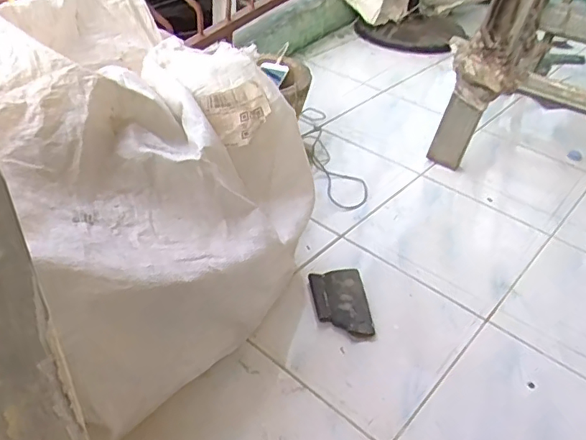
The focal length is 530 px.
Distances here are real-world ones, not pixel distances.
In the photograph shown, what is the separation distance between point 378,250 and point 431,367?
0.891ft

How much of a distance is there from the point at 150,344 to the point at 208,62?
47.8 cm

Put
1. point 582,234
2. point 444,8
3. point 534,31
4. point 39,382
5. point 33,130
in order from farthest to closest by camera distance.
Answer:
point 444,8 → point 534,31 → point 582,234 → point 33,130 → point 39,382

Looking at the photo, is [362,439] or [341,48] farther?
[341,48]

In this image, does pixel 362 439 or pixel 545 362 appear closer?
pixel 362 439

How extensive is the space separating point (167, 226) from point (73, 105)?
201 mm

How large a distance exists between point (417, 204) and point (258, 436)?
0.620 meters

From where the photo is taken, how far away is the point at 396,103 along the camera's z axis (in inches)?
55.90

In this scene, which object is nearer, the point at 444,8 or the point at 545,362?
the point at 545,362

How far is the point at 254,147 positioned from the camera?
0.824 m

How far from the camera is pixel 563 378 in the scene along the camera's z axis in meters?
0.789

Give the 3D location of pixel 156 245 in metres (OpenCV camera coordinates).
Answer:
(-0.173, 0.032, 0.676)

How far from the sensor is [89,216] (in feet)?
2.207

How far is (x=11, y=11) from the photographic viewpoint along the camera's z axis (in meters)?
0.795

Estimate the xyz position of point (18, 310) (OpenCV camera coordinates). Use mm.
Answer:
(-129, 43, 251)

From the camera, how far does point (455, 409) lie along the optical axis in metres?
0.740

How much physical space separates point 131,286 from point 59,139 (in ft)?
0.764

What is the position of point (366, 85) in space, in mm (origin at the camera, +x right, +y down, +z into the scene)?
(212, -388, 1541)

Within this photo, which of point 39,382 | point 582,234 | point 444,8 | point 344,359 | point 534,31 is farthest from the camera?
point 444,8

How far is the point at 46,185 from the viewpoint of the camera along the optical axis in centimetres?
67.5

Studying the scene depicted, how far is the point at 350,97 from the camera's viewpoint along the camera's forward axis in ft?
5.138

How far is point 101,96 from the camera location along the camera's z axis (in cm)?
72.4

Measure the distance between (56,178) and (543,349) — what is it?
2.440 ft
